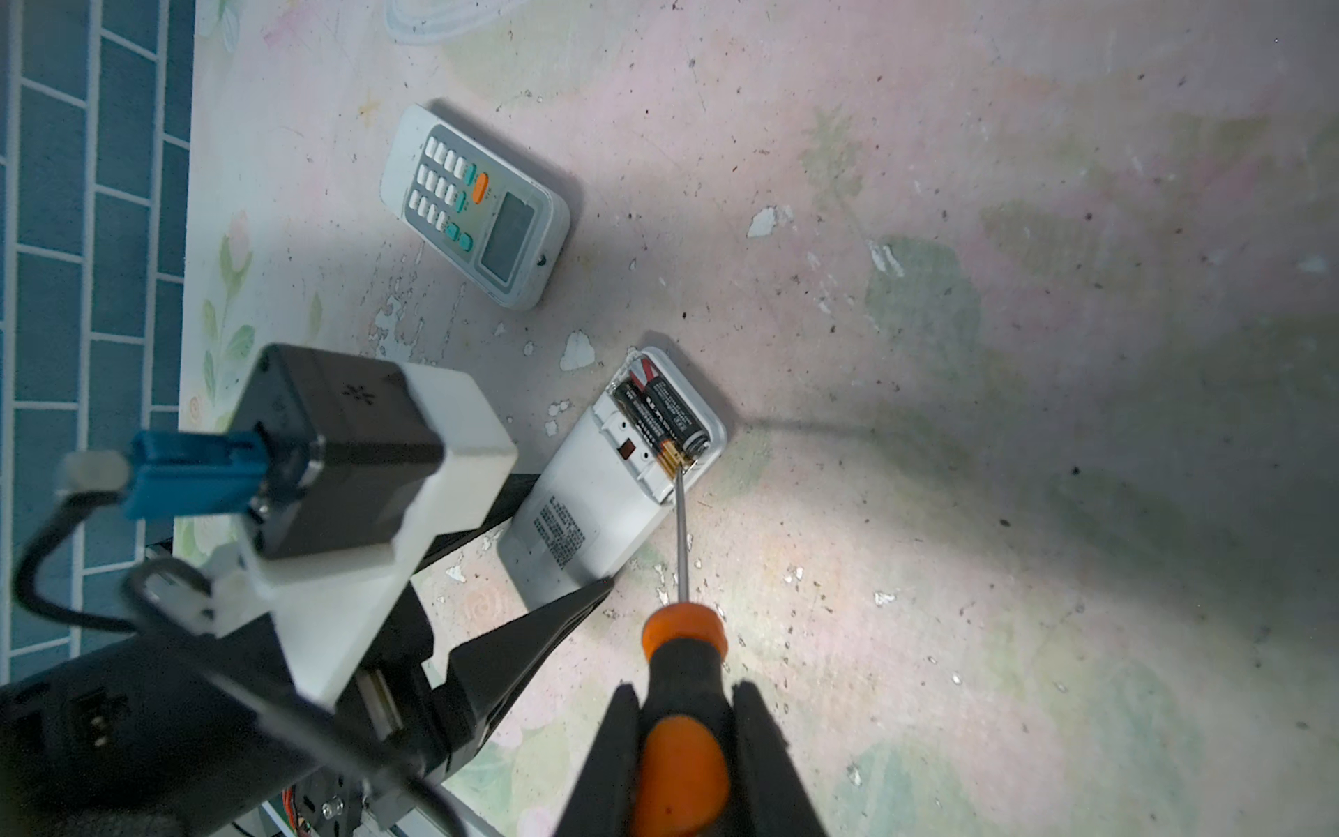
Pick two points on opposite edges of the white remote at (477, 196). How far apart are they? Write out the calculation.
Physical span ≈ 5.6 cm
Opposite edges: (441, 252), (502, 159)
Span in pixels = sqrt((502 - 441)^2 + (252 - 159)^2) = 111 px
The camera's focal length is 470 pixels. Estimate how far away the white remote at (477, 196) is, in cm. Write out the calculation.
Depth = focal length * physical span / span in pixels = 470 * 5.6 / 111 = 23.7 cm
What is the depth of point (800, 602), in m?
0.180
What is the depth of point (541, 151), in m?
0.235
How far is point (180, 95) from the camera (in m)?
0.460
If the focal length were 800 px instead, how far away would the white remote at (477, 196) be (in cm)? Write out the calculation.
Depth = focal length * physical span / span in pixels = 800 * 5.6 / 111 = 40.4 cm
